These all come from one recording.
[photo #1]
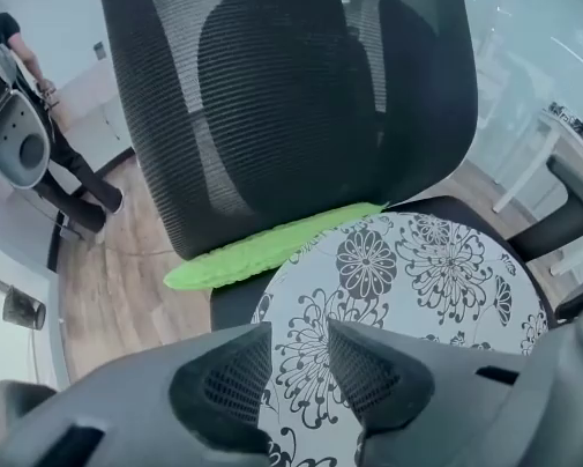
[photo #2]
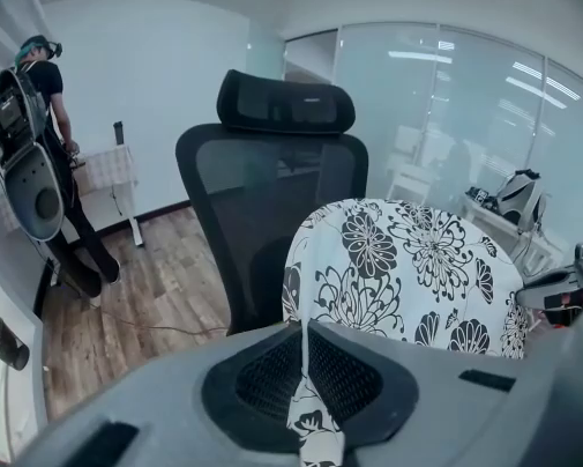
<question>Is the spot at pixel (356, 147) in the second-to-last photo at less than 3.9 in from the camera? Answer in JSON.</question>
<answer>{"answer": false}</answer>
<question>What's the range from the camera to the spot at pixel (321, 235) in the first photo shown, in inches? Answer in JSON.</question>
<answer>{"answer_in": 8.6}</answer>
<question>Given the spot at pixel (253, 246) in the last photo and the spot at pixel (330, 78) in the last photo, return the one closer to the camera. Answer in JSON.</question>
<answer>{"answer": "spot at pixel (253, 246) in the last photo"}</answer>
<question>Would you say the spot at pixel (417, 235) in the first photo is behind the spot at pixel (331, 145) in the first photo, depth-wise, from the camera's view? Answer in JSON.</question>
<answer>{"answer": true}</answer>
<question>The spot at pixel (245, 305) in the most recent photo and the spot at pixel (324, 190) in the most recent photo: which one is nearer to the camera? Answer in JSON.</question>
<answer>{"answer": "spot at pixel (245, 305) in the most recent photo"}</answer>
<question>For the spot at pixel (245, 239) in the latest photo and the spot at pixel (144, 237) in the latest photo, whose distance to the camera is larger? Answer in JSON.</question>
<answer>{"answer": "spot at pixel (144, 237) in the latest photo"}</answer>
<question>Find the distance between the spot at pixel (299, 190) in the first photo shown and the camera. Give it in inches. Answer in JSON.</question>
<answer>{"answer_in": 7.5}</answer>
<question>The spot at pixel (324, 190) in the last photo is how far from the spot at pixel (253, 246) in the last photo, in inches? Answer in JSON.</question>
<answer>{"answer_in": 9.4}</answer>
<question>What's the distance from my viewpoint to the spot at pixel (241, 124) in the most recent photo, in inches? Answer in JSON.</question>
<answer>{"answer_in": 13.2}</answer>
